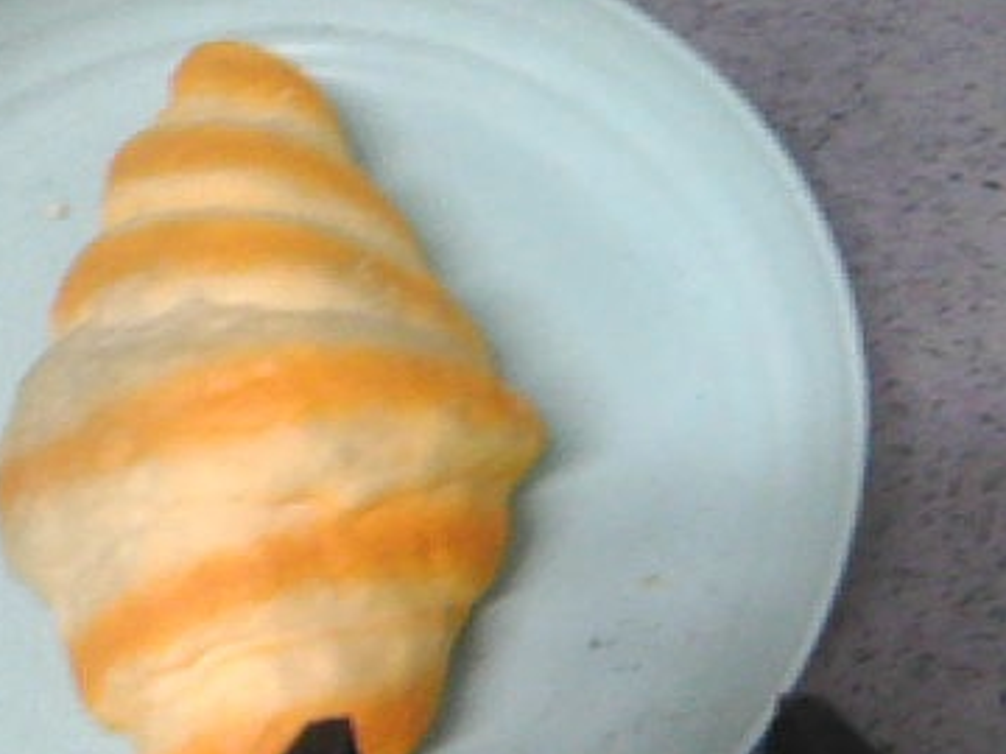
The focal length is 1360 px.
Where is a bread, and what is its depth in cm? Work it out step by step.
Location: (261, 495)
Endpoints: (31, 371), (501, 565)
Apparent size = sqrt((501 - 31)^2 + (565 - 371)^2) = 508 px
True size ≈ 7.9 cm
Distance = focal length * true size / apparent size = 1360 * 7.9 / 508 = 21.1 cm
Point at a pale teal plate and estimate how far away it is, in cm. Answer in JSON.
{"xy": [644, 216], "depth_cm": 26.5}
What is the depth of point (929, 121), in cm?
29.3
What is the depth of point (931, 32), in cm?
30.5
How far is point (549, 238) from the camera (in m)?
0.27
